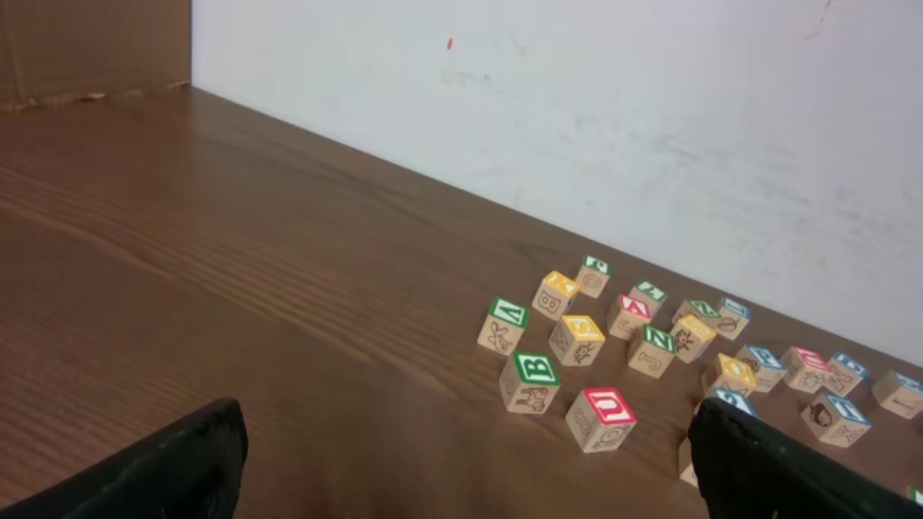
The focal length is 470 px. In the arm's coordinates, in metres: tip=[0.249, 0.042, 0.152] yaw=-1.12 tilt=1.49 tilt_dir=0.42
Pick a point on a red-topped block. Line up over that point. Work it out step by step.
Red-topped block: pixel (602, 418)
Going straight down, the gripper lands: below the picture
Offset right in the picture ~ 0.136 m
Offset up in the picture ~ 0.142 m
Picture right, in the arm's axes = (cos(yaw), sin(yaw)) = (cos(-1.12), sin(-1.12)) = (0.436, -0.900)
Picture up, in the arm's axes = (-sin(yaw), cos(yaw)) = (0.900, 0.436)
Move = offset right * picture right + offset up * picture up = 0.136 * (0.436, -0.900) + 0.142 * (0.900, 0.436) = (0.187, -0.060) m
Target = tip + move = (0.249, 0.042) + (0.187, -0.060) = (0.436, -0.018) m
Distance to move = sqrt(0.187**2 + (-0.060)**2) = 0.196 m
Lined up before the move (within 0.02 m)? 0.196 >= 0.02, so no
